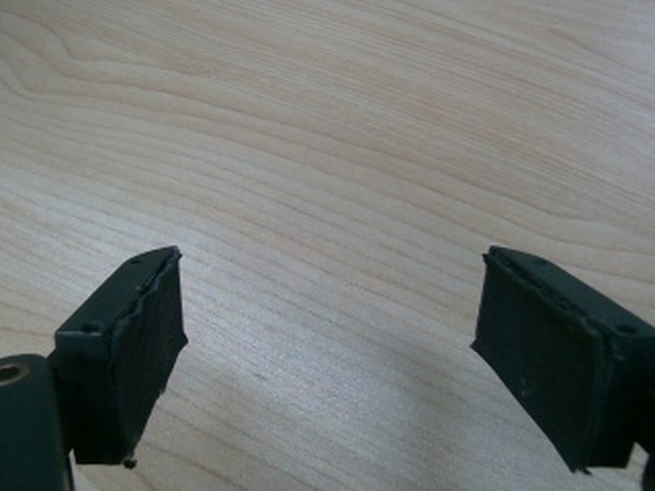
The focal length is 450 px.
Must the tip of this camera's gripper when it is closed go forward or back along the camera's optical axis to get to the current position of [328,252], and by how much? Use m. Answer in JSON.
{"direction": "forward", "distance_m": 0.035}

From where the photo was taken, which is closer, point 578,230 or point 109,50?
point 578,230

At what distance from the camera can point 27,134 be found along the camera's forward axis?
0.170 metres

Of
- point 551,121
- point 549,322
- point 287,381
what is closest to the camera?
point 549,322

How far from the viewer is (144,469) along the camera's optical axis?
0.114 metres

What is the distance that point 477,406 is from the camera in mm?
125

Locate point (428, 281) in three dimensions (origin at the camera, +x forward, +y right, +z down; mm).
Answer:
(143, 32, 11)

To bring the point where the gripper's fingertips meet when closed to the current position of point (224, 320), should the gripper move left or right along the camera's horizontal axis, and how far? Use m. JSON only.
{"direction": "left", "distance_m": 0.032}

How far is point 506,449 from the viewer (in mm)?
120

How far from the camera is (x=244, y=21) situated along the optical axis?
0.678 ft

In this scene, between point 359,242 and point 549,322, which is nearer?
point 549,322

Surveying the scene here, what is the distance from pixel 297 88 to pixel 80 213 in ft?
0.323

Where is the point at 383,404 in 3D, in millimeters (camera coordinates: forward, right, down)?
(125, 15, 44)

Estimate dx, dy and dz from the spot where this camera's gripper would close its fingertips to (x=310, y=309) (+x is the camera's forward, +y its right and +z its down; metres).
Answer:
(0.025, -0.005, 0.013)

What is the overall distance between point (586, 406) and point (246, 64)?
176mm

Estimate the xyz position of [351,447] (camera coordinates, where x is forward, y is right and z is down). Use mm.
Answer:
(119, 6, 54)

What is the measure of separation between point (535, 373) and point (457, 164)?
0.099 m

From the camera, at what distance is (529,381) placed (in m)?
0.085

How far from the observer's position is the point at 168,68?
19.0cm

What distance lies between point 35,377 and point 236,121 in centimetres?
13.4

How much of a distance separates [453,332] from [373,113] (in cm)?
9.1

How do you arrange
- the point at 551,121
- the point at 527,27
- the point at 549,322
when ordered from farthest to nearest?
the point at 527,27 → the point at 551,121 → the point at 549,322

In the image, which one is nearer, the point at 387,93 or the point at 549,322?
the point at 549,322

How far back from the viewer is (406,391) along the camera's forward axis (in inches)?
4.98

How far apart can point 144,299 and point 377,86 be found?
145 mm

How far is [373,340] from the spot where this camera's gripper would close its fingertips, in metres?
0.033

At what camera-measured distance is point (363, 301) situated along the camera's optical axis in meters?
0.139
